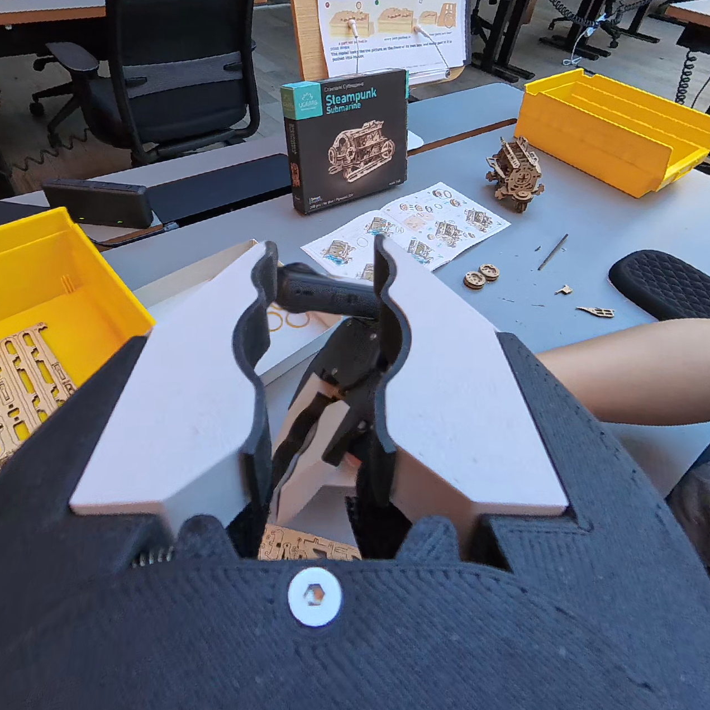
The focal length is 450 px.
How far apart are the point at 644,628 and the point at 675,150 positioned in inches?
42.14

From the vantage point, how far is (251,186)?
26.17 inches

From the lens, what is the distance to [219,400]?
0.264ft

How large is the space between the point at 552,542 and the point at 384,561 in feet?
0.077

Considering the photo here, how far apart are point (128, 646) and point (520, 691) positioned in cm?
3.9

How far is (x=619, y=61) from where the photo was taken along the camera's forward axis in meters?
3.723

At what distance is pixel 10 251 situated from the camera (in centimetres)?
41.7

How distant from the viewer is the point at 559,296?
0.603 metres

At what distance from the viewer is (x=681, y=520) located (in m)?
0.484

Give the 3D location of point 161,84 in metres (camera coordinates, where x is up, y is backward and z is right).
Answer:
(0.830, -1.219, -0.594)

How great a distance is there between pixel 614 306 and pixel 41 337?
2.226ft

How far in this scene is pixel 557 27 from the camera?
4187 millimetres

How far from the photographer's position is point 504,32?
3263 mm

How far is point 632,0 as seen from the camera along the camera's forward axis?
4000mm

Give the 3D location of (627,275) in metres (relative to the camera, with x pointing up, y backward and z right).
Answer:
(0.115, -0.618, 0.362)

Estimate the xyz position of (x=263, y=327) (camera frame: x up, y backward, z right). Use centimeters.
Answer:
(0.8, -10.7, -2.3)
